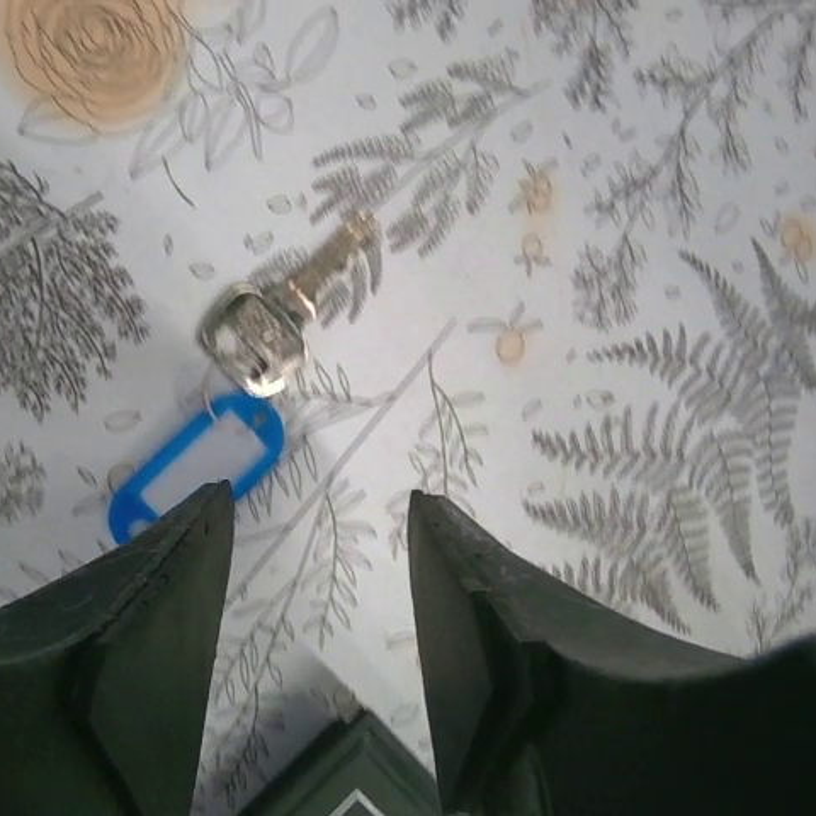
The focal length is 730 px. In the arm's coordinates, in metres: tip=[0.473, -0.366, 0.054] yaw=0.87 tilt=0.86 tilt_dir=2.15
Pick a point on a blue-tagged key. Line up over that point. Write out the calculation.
Blue-tagged key: pixel (225, 446)
Where the gripper would land: (271, 482)
Error right in the image ≈ -0.012 m
Error up in the image ≈ 0.010 m
Image right, in the arm's axes = (cos(yaw), sin(yaw)) = (cos(0.87), sin(0.87)) = (0.645, 0.764)
Image up, in the arm's axes = (-sin(yaw), cos(yaw)) = (-0.764, 0.645)
Move = error right × image right + error up × image up = -0.012 × (0.645, 0.764) + 0.010 × (-0.764, 0.645) = (-0.015, -0.003) m
New position = tip + move = (0.473, -0.366) + (-0.015, -0.003) = (0.458, -0.369) m
Length of the move = √((-0.015)² + (-0.003)²) = 0.015 m
Lined up before moving (within 0.02 m)? 0.015 < 0.02, so yes
